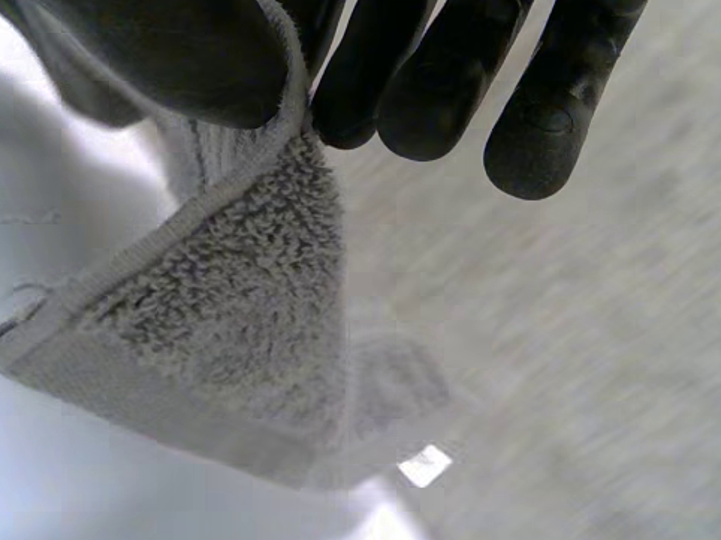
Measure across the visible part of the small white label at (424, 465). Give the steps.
Physical size ≈ 4.5 cm
Opposite edges: (408, 480), (441, 451)
Size in the image = √((441 - 408)² + (480 - 451)²) = 44 px
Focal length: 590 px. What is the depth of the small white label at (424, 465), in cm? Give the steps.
Distance = focal length × physical size / size in the image = 590 × 4.5 / 44 = 60.3 cm
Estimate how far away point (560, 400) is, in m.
0.545
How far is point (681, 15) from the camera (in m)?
0.544
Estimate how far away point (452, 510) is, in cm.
57.1
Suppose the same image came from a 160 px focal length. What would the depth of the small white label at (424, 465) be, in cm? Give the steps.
Distance = focal length × physical size / size in the image = 160 × 4.5 / 44 = 16.4 cm
